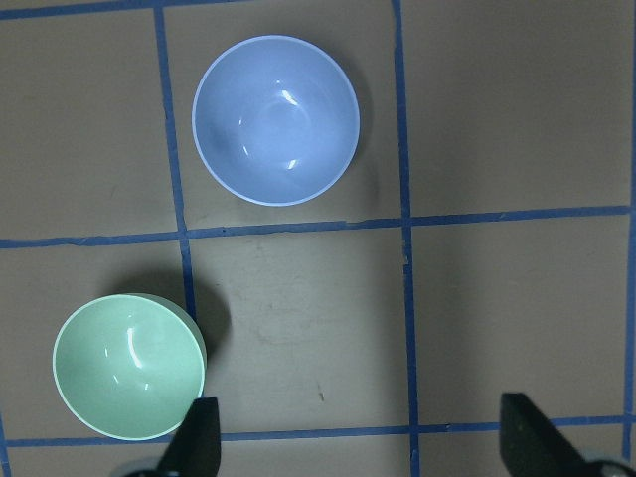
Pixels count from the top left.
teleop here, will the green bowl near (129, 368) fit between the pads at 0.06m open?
Nope.
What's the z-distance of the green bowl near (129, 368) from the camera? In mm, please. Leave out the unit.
509
